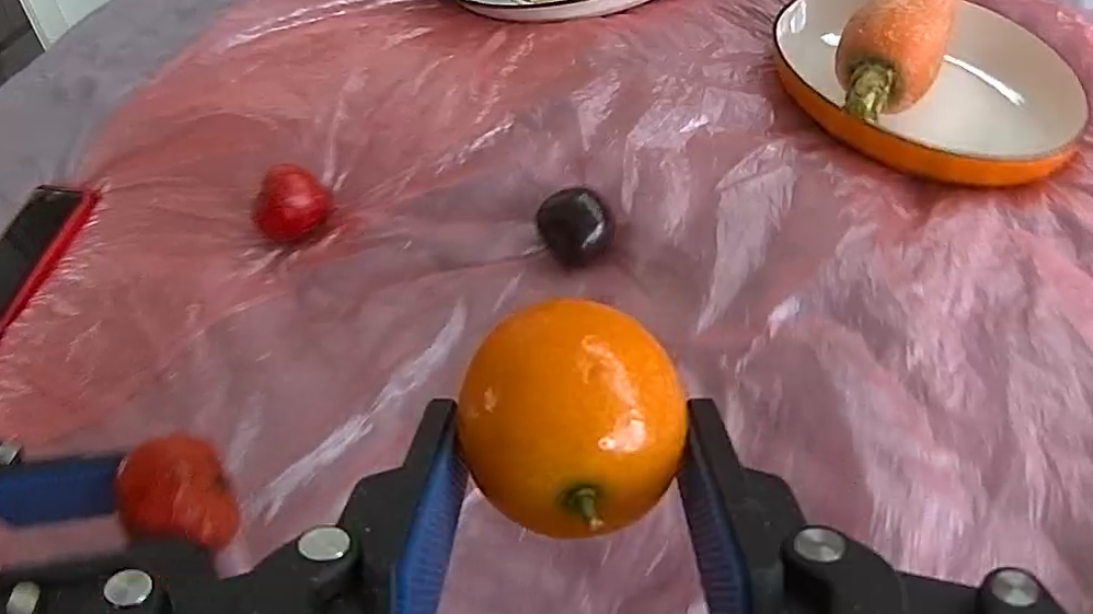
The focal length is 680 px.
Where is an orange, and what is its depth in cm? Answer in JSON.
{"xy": [574, 404], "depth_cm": 9.8}
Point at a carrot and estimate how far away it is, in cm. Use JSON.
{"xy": [896, 38], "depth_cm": 26.1}
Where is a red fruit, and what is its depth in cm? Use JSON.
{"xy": [294, 206], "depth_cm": 26.0}
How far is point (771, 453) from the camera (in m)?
0.181
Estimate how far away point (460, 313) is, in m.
0.237
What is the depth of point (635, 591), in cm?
16.4
